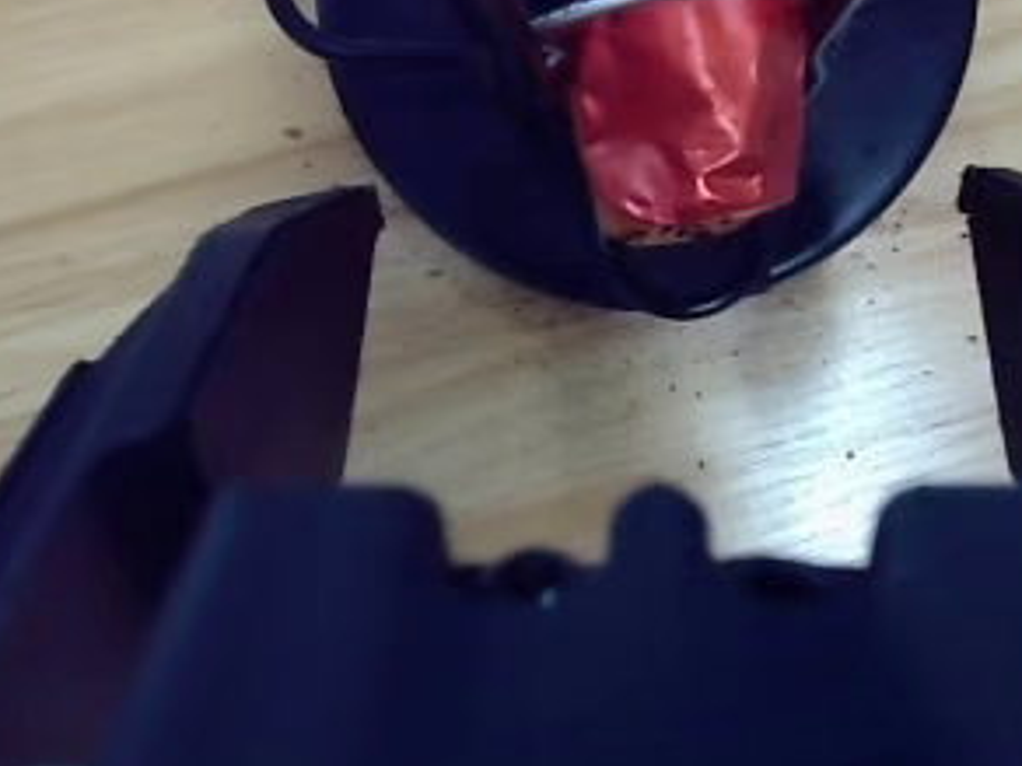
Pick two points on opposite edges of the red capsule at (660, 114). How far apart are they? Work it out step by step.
Real size ≈ 3.1 cm
Opposite edges: (574, 134), (807, 82)
Size in the image = √((807 - 574)² + (134 - 82)²) = 239 px
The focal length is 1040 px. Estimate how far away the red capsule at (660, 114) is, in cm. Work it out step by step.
Depth = focal length · real size / size in the image = 1040 · 3.1 / 239 = 13.5 cm
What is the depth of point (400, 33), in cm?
17.1
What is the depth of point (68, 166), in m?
0.177
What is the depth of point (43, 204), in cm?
17.7
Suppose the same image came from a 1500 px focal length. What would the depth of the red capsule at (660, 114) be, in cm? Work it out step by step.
Depth = focal length · real size / size in the image = 1500 · 3.1 / 239 = 19.5 cm
